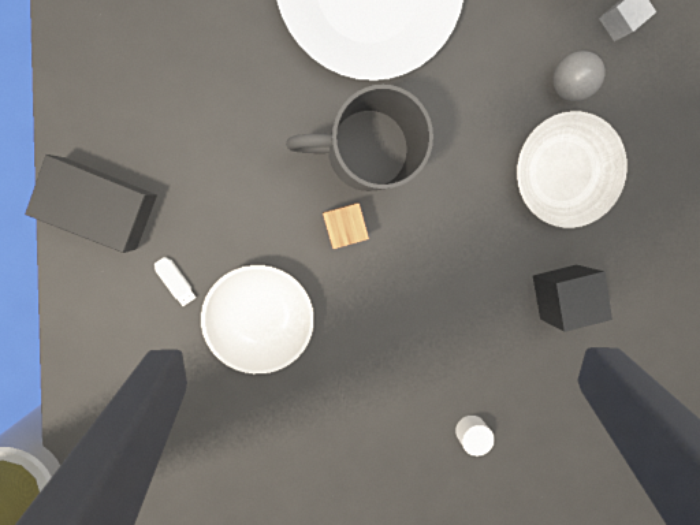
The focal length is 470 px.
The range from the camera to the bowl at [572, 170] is 18.0 inches.
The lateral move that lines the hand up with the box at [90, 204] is 8.6 inches to the left.
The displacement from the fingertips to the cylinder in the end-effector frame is 4.9 inches to the right, 11.6 inches down and 10.6 inches forward.
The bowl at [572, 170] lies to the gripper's right.
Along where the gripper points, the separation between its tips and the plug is 12.6 inches.
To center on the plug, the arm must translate left.
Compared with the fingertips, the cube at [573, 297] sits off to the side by 8.1 inches to the right.
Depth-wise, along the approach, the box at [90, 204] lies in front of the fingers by 12.4 inches.
